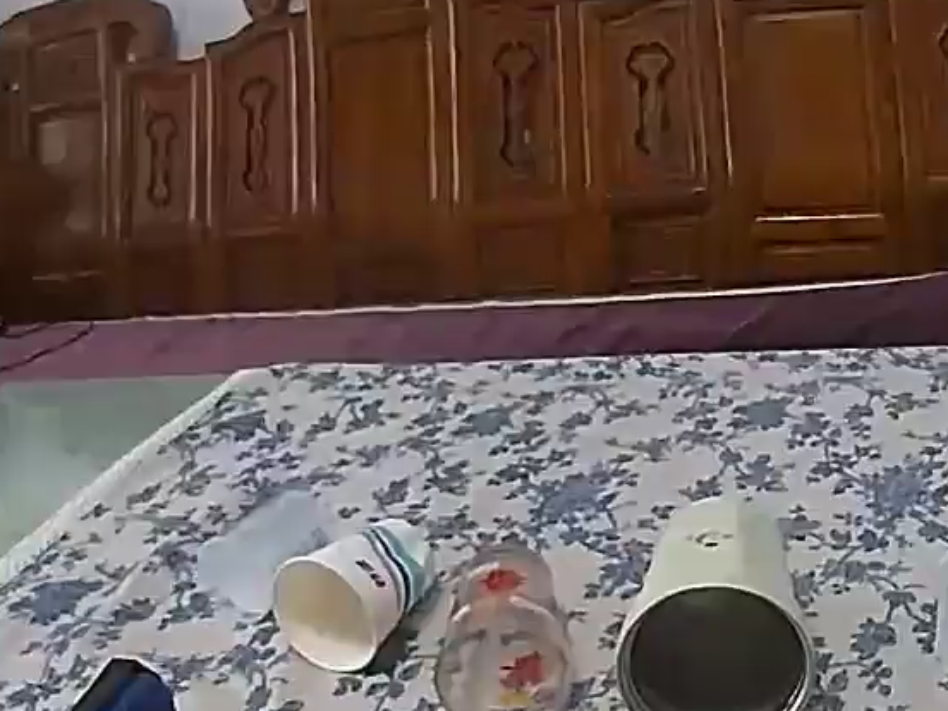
The small white cup at pixel x=347, y=598 width, in m? Just the number.
Answer:
0.064
From end to end, how long is the small white cup at pixel x=347, y=598, in m? Just the number.
Answer:
0.094
